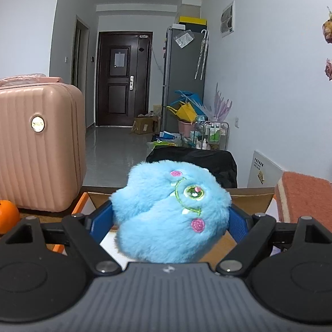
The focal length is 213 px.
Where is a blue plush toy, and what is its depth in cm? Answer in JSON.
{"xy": [171, 212], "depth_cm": 12.1}
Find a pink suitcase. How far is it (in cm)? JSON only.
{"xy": [16, 147], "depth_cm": 28.7}
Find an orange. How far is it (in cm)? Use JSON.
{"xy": [4, 216], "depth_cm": 25.4}
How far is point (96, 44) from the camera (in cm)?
388.8
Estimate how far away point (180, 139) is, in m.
2.70
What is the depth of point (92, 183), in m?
2.17
